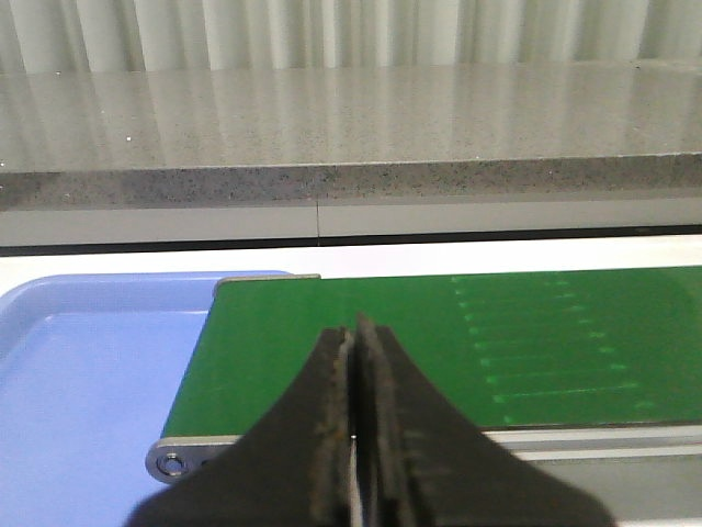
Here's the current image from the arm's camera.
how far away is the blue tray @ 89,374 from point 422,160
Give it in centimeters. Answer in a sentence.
distance from point 422,160 to the blue tray @ 89,374 is roughly 36.0 centimeters
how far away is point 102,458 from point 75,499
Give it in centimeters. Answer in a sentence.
distance from point 75,499 to point 102,458 is roughly 3.0 centimeters
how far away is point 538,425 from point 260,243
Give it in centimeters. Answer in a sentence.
distance from point 260,243 to point 538,425 is roughly 40.1 centimeters
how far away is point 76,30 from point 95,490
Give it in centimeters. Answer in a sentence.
distance from point 95,490 to point 76,30 is roughly 97.6 centimeters
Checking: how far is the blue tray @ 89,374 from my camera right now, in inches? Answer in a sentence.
The blue tray @ 89,374 appears at a camera distance of 16.3 inches.
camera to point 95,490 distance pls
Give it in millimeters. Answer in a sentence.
Measured from the camera, point 95,490 is 323 millimeters away.
